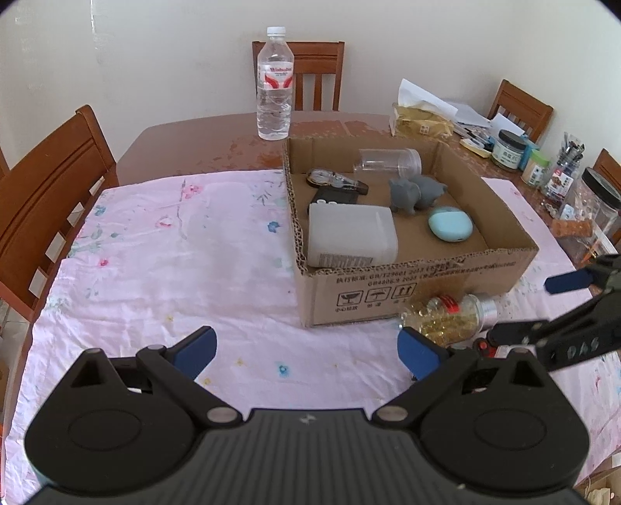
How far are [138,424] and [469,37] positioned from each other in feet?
5.47

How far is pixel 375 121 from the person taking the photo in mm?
616

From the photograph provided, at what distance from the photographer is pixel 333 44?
95.8 cm

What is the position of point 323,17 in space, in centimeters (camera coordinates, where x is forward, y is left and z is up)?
(89.3, -6.4, 102.2)

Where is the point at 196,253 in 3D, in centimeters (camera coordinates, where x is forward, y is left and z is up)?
(30.5, 12.4, 0.8)

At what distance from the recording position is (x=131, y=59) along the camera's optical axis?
2.826 ft

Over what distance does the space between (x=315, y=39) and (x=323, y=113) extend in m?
0.69

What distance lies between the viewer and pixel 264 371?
226 millimetres

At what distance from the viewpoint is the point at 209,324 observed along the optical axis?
248 mm

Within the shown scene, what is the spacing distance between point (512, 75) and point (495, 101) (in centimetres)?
19.8

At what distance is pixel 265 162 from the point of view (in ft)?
1.48

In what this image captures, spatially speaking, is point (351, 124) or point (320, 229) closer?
point (320, 229)

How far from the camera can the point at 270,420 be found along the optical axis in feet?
0.19

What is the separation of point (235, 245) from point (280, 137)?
0.968 feet

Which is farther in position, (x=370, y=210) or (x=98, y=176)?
(x=98, y=176)

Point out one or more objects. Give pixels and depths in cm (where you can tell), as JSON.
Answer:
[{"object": "watch", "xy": [334, 180], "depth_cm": 37.4}, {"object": "clear jar", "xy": [388, 160]}, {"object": "light blue case", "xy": [450, 224], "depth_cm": 30.6}, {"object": "white plastic container", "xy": [351, 235], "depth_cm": 25.8}, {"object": "grey elephant toy", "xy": [417, 192], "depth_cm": 32.2}, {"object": "open cardboard box", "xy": [423, 289], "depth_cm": 23.5}]

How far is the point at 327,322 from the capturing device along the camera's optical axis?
0.25m

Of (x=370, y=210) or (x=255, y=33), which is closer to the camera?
(x=370, y=210)
